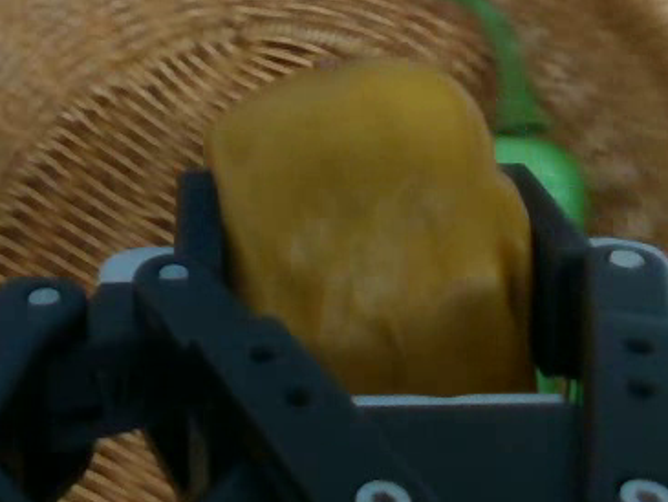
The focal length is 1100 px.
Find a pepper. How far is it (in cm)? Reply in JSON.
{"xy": [379, 233], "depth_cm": 15.9}
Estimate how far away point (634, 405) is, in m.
0.107
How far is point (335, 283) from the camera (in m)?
0.156
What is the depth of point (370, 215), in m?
0.161
